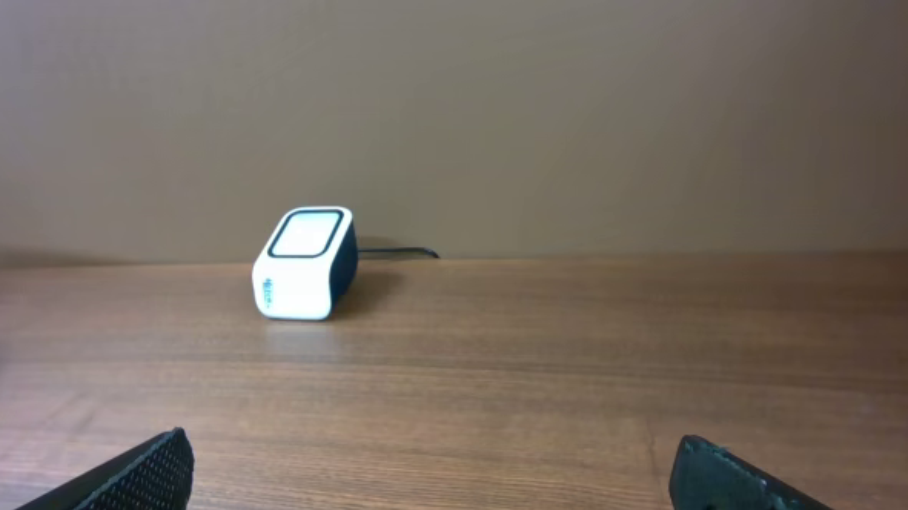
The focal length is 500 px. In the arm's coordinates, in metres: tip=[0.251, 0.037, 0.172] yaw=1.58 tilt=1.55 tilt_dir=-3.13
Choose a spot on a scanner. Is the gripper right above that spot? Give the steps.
Scanner: pixel (303, 263)
Where the gripper would land: below the picture
Offset right in the picture ≈ -0.147 m
Offset up in the picture ≈ 0.397 m
Picture right, in the arm's axes = (cos(yaw), sin(yaw)) = (cos(1.58), sin(1.58)) = (-0.009, 1.000)
Picture up, in the arm's axes = (-sin(yaw), cos(yaw)) = (-1.000, -0.009)
Move = offset right × picture right + offset up × picture up = -0.147 × (-0.009, 1.000) + 0.397 × (-1.000, -0.009) = (-0.396, -0.151) m
New position = tip + move = (0.251, 0.037) + (-0.396, -0.151) = (-0.145, -0.114) m
Length of the move = √((-0.396)² + (-0.151)²) = 0.424 m
Lined up (within 0.02 m)? 0.424 ≥ 0.02, so no
